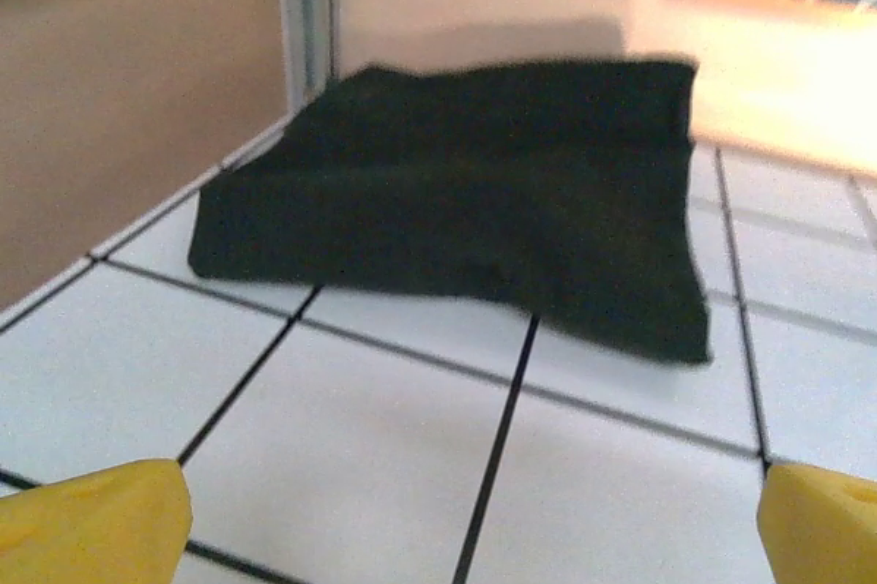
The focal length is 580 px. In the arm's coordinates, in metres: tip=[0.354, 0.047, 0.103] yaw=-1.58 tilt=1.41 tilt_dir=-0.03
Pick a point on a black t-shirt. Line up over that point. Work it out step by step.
Black t-shirt: at (476, 212)
Spot straight below the gripper: below the picture
Gap right in the picture ≈ 0.007 m
Gap up in the picture ≈ 0.172 m
Picture right, in the arm's axes = (cos(yaw), sin(yaw)) = (cos(-1.58), sin(-1.58)) = (-0.009, -1.000)
Picture up, in the arm's axes = (-sin(yaw), cos(yaw)) = (1.000, -0.009)
Move = gap right × picture right + gap up × picture up = 0.007 × (-0.009, -1.000) + 0.172 × (1.000, -0.009) = (0.172, -0.009) m
Target = tip + move = (0.354, 0.047) + (0.172, -0.009) = (0.526, 0.038) m
Distance to move = √(0.172² + (-0.009)²) = 0.172 m
Lined up before the move (within 0.02 m)? 0.172 ≥ 0.02, so no
